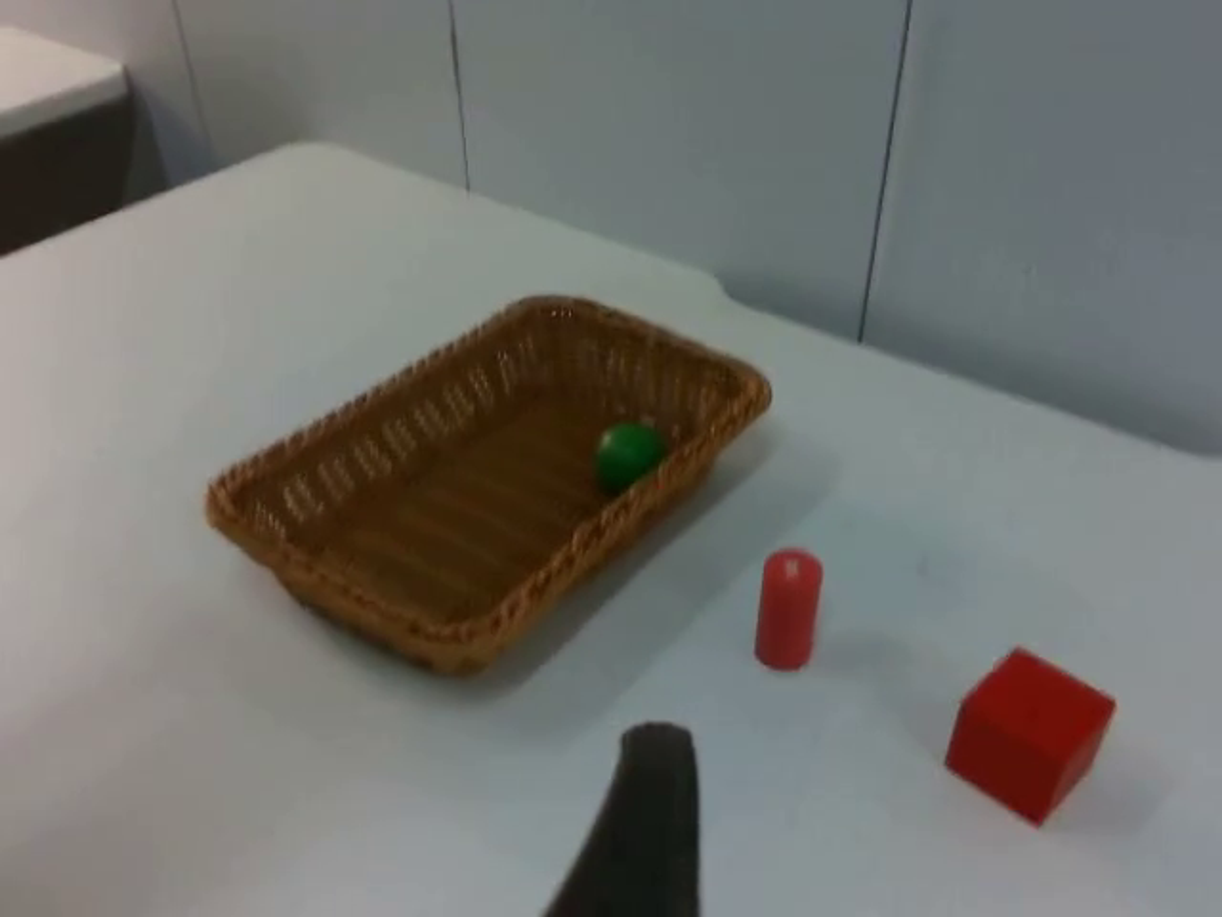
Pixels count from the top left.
The distance between the camera and the ball comes out to 66 centimeters.
The span of the cylinder from edge to edge is 3 centimeters.
The cube at pixel (1030, 730) and the basket at pixel (365, 598) sit about 30 centimeters from each other.
